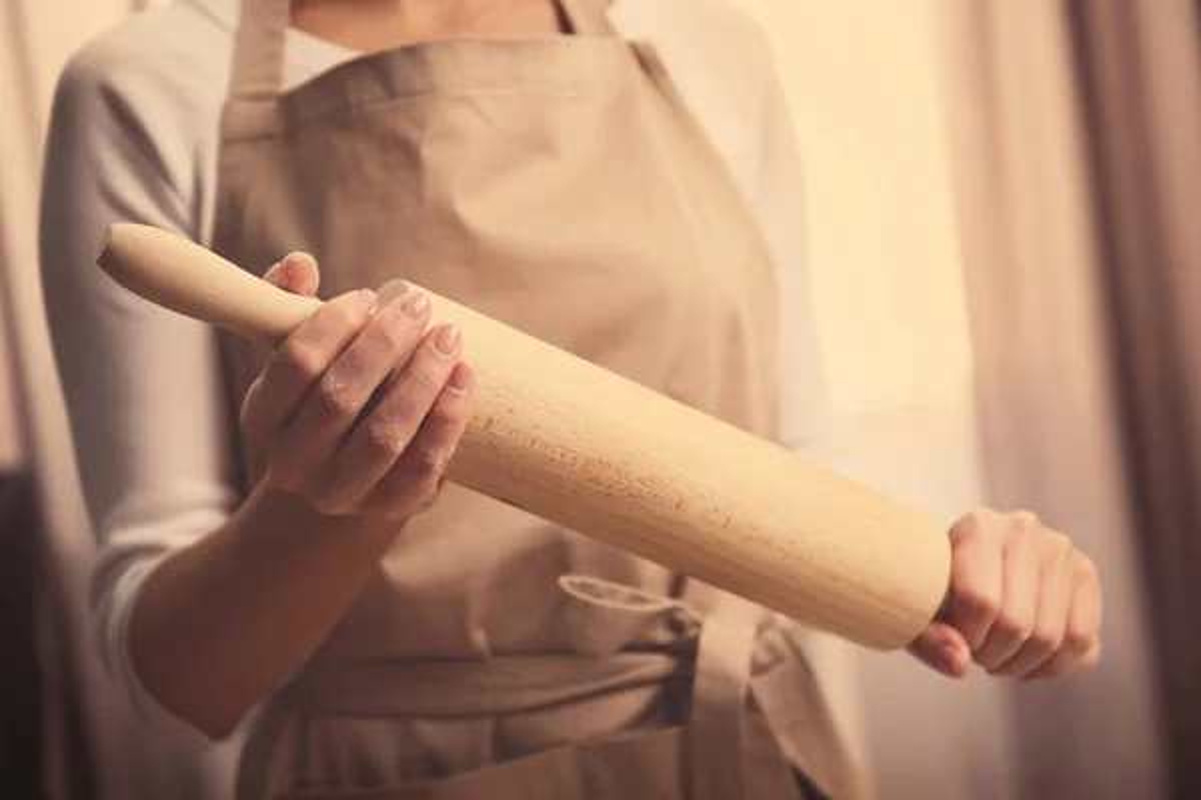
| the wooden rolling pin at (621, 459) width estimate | 60 millimetres |
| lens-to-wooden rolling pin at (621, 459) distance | 747 millimetres |
